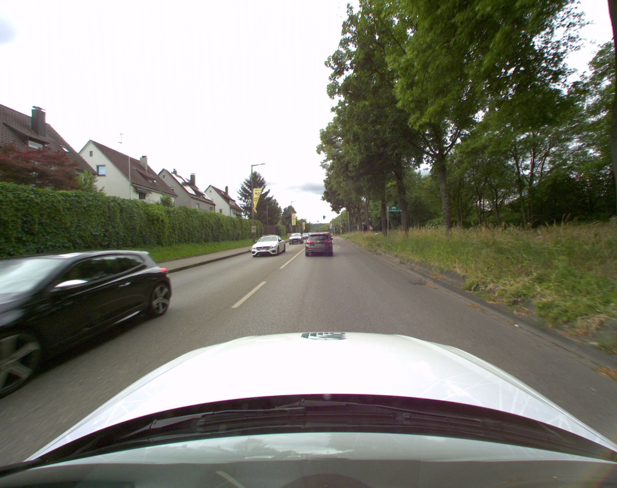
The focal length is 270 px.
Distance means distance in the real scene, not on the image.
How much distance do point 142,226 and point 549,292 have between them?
19439 millimetres

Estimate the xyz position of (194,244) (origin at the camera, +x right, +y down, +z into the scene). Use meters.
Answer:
(-10.03, -0.05, 24.29)

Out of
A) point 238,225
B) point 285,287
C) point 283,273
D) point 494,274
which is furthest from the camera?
point 238,225

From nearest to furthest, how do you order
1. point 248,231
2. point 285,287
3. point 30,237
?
point 285,287
point 30,237
point 248,231

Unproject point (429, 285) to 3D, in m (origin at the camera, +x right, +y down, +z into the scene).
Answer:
(3.38, 1.13, 7.51)

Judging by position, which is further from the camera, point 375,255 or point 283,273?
point 375,255

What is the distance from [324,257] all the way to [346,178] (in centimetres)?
766

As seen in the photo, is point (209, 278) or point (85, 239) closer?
point (209, 278)

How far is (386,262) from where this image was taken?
518 inches

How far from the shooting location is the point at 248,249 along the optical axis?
91.6 feet

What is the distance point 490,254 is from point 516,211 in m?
28.5

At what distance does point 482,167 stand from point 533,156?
14.3 ft

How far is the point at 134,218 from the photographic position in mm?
16749

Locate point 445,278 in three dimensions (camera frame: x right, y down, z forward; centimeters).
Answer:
(395, 97, 771)

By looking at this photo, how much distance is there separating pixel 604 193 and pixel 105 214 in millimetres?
34006

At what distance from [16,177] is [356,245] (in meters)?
24.2

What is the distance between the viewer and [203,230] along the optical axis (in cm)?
2587

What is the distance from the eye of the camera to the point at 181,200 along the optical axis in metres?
47.4

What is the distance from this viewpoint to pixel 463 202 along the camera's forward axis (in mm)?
36379

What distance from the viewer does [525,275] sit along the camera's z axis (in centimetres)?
583

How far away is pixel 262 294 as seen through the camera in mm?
6921

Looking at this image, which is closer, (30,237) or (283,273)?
(283,273)

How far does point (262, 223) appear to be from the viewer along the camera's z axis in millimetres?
50912
